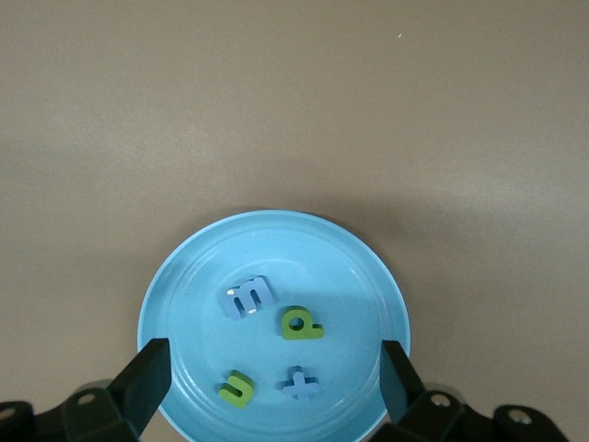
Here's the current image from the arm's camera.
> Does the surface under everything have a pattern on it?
No, it looks plain, with a slight sheen.
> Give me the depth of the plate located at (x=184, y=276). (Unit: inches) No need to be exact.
~11 in
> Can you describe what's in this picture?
A blue plate holding two green and two blue letter-like pieces sits on a plain beige-brown surface, with the two dark fingers of a gripper reaching in at the bottom.
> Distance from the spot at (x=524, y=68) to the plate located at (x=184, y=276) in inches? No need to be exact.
~12 in
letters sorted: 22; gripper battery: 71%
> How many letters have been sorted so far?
22 letters
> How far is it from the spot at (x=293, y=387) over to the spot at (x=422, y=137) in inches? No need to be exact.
~9 in
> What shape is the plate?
Round
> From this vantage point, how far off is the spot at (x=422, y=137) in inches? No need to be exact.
~11 in
